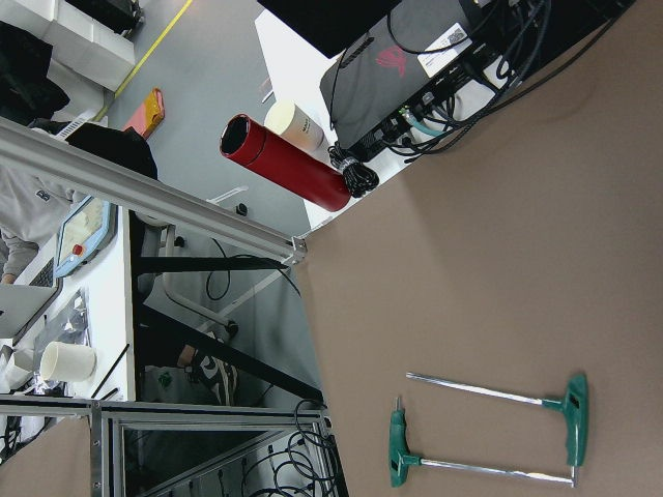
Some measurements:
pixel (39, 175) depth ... 47.1 cm.
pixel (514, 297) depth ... 50.5 cm.
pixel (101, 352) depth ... 114.2 cm.
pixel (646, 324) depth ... 41.7 cm.
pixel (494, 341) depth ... 50.8 cm.
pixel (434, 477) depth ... 51.7 cm.
